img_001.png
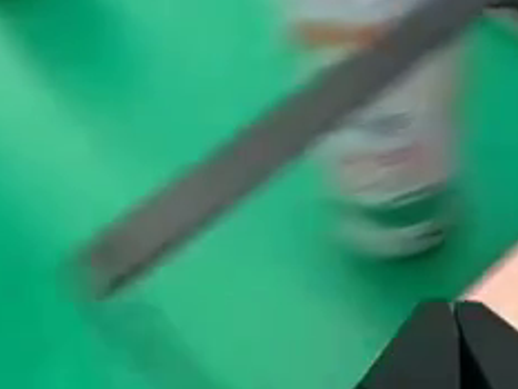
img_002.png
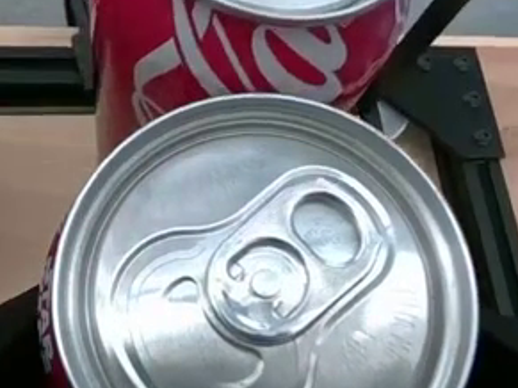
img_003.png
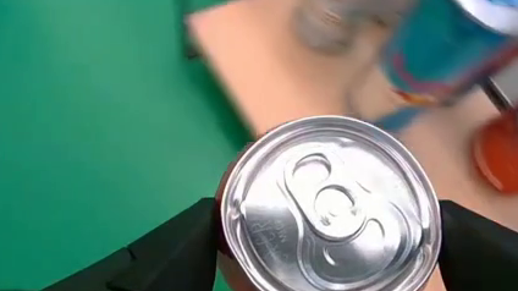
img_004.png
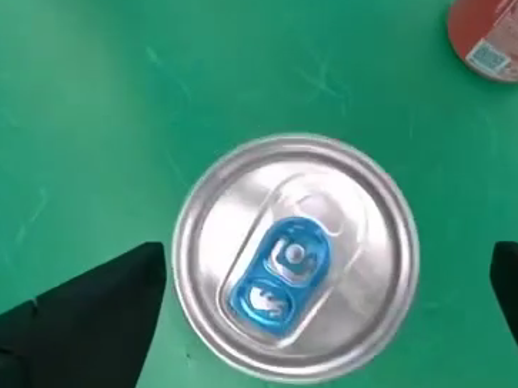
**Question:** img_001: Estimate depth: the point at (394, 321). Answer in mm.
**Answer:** 281 mm

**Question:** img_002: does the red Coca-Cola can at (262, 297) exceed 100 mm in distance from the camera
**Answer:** nope

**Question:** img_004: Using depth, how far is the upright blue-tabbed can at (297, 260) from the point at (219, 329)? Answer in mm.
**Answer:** 23 mm

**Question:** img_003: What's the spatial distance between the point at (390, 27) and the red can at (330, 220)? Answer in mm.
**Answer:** 288 mm

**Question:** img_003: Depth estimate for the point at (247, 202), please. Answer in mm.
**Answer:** 96 mm

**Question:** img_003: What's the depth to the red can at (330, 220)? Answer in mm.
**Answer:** 93 mm

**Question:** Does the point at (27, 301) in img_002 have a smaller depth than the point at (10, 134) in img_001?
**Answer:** yep

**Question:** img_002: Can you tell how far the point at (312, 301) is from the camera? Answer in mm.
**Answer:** 72 mm

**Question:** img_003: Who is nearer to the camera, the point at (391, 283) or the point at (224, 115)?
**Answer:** the point at (391, 283)

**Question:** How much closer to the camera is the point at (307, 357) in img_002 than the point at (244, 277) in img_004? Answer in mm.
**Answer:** 31 mm

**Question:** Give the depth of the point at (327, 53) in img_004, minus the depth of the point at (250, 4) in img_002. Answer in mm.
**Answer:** 149 mm

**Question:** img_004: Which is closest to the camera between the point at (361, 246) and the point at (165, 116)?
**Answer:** the point at (361, 246)

